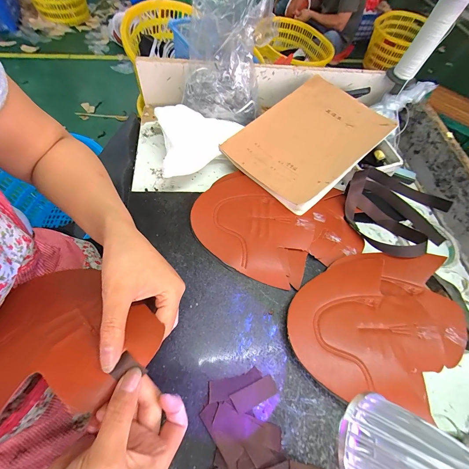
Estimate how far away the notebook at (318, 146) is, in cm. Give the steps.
Edges: (258, 184), (351, 96)
True size ≈ 22.2 cm
Apparent size = √((351 − 258)² + (184 − 96)²) = 128 px
Focal length ≈ 250 px
Distance = focal length × true size / apparent size = 250 × 22.2 / 128 = 43.4 cm
